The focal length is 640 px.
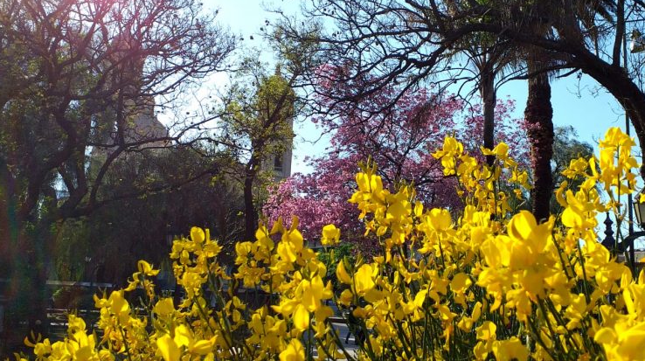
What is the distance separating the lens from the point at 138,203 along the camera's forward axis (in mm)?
22779

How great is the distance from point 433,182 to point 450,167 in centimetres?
1335

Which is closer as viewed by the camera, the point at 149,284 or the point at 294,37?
the point at 149,284

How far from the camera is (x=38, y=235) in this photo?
11720 millimetres

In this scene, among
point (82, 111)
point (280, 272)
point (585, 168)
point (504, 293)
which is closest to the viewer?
point (504, 293)

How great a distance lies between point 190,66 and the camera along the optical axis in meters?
12.0

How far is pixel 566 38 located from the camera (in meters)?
7.36

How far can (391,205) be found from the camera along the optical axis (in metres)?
1.60

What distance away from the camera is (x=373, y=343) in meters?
1.71

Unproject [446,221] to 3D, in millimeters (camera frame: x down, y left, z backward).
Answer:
(113, -341, -1768)

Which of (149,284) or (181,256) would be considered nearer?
(181,256)

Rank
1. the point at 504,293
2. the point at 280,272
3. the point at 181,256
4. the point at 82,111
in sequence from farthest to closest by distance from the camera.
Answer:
the point at 82,111 → the point at 181,256 → the point at 280,272 → the point at 504,293

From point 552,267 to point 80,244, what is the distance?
2501 centimetres

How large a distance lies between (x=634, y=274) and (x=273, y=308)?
1.43 m

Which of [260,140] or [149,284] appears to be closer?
[149,284]

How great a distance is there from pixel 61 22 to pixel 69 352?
10.0m

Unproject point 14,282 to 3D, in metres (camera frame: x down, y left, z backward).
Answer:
(1.91, 5.75, -11.97)

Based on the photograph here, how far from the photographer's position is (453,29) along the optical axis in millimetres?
7470

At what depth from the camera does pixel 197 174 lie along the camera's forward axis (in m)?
13.6

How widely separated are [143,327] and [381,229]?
1.06 meters

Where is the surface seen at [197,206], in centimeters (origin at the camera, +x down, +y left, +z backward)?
(95, 451, -2322)

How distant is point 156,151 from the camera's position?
22.5 meters

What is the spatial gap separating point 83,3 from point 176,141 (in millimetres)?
3140
